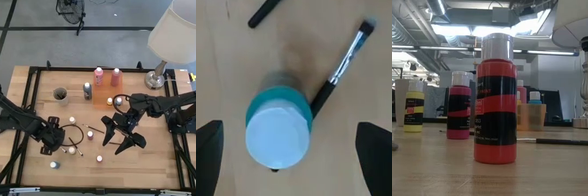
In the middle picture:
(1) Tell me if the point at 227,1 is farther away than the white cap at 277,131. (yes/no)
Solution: Yes
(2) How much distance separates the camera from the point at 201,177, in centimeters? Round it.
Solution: 8cm
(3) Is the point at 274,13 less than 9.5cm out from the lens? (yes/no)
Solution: No
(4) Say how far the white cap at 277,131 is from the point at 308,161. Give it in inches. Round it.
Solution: 5in
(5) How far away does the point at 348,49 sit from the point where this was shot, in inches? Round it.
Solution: 8in
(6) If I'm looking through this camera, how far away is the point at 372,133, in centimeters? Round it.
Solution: 10cm
